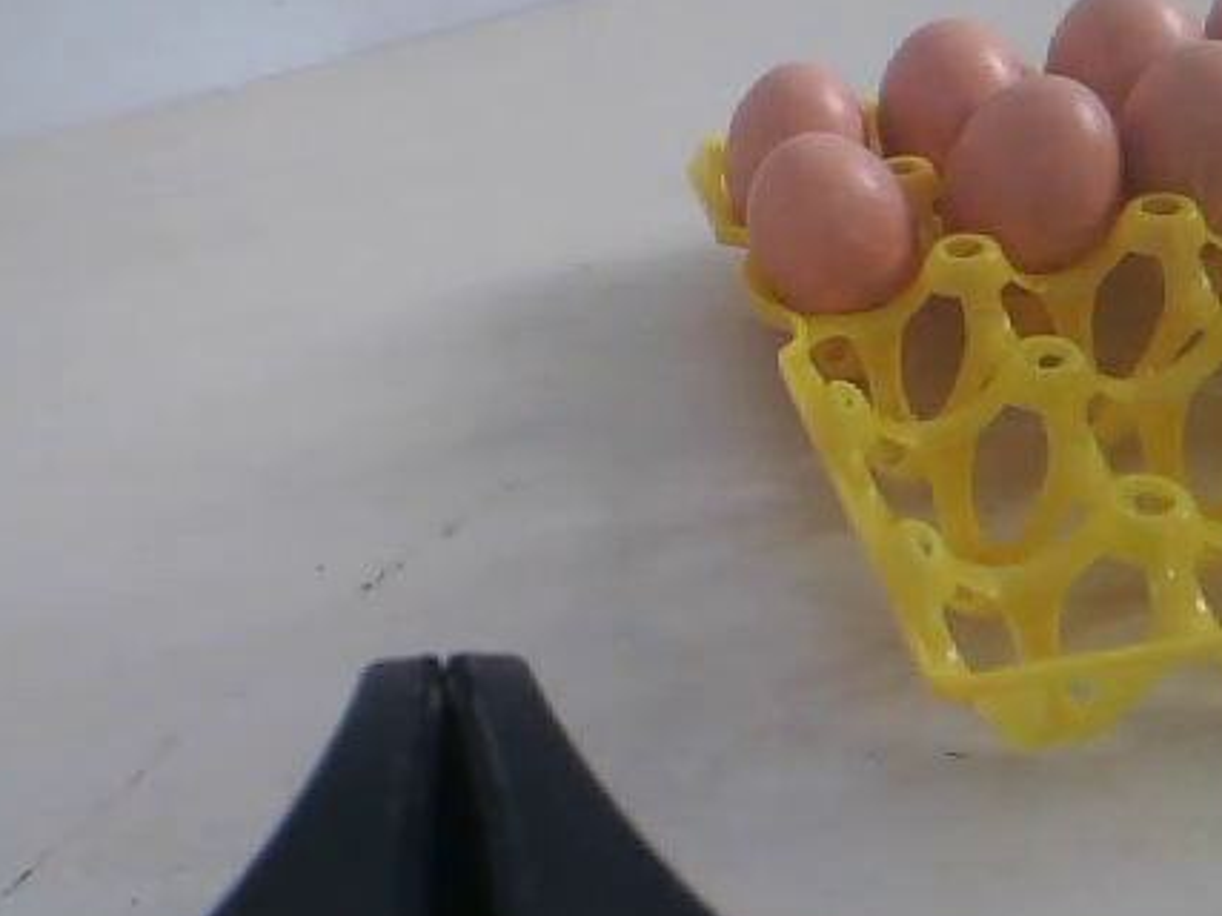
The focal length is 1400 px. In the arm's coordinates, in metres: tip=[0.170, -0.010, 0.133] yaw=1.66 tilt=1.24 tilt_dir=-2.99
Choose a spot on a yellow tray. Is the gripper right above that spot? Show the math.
Yellow tray: at (1088, 462)
Going straight down, the gripper lands: below the image
Offset right in the image ≈ 0.122 m
Offset up in the image ≈ 0.155 m
Image right, in the arm's axes = (cos(yaw), sin(yaw)) = (cos(1.66), sin(1.66)) = (-0.089, 0.996)
Image up, in the arm's axes = (-sin(yaw), cos(yaw)) = (-0.996, -0.089)
Move = offset right × image right + offset up × image up = 0.122 × (-0.089, 0.996) + 0.155 × (-0.996, -0.089) = (-0.165, 0.108) m
New position = tip + move = (0.170, -0.010) + (-0.165, 0.108) = (0.005, 0.098) m
Length of the move = √((-0.165)² + 0.108²) = 0.197 m
Lined up (within 0.02 m)? 0.197 ≥ 0.02, so no
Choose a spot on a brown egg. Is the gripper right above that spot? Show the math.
Brown egg: at (834, 227)
Going straight down, the gripper lands: below the image
Offset right in the image ≈ 0.085 m
Offset up in the image ≈ 0.227 m
Image right, in the arm's axes = (cos(yaw), sin(yaw)) = (cos(1.66), sin(1.66)) = (-0.089, 0.996)
Image up, in the arm's axes = (-sin(yaw), cos(yaw)) = (-0.996, -0.089)
Move = offset right × image right + offset up × image up = 0.085 × (-0.089, 0.996) + 0.227 × (-0.996, -0.089) = (-0.234, 0.064) m
New position = tip + move = (0.170, -0.010) + (-0.234, 0.064) = (-0.064, 0.054) m
Length of the move = √((-0.234)² + 0.064²) = 0.243 m
Lined up (within 0.02 m)? 0.243 ≥ 0.02, so no
